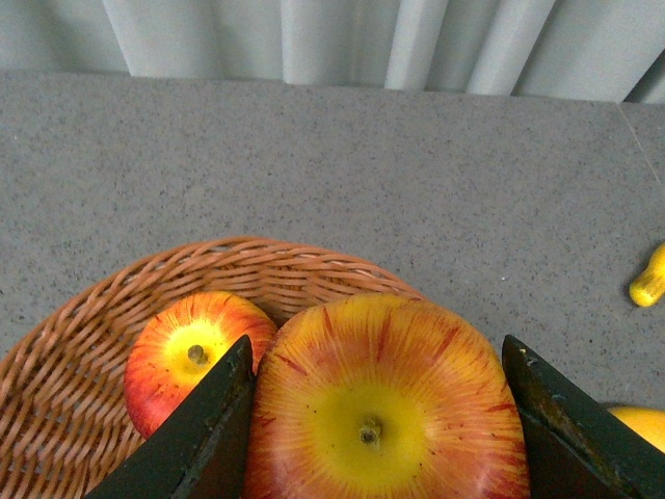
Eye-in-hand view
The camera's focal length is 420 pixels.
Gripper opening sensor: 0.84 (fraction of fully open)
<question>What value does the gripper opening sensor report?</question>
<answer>The gripper opening sensor reports 0.84 of fully open.</answer>
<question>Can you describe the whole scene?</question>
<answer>A gripper with dark, ribbed fingers is holding a red and yellow fruit that looks like an apple. Below it is a brown woven basket with another similar fruit inside, resting on a grey surface. Parts of yellow objects can be seen at the right edge, and there are pale vertical folds or panels along the top.</answer>
<question>Could you check if pixel column 551, row 61 is closer to the camera than 0.7 metres? Reply YES or NO.</question>
<answer>YES.</answer>
<question>Need the farther of the held apple located at column 384, row 406 and pixel column 177, row 195 from the camera.</question>
<answer>Pixel column 177, row 195.</answer>
<question>Along the viewing direction, how far away is pixel column 469, row 58? No need to be exact.</question>
<answer>0.40 metres.</answer>
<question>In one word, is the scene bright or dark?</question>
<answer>Bright</answer>
<question>Is pixel column 230, row 308 further back in the scene than pixel column 136, row 71? Reply YES or NO.</question>
<answer>NO.</answer>
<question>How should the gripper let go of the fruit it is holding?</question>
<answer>Lower it gently into the basket before opening the fingers, so it doesn't drop onto the other fruit.</answer>
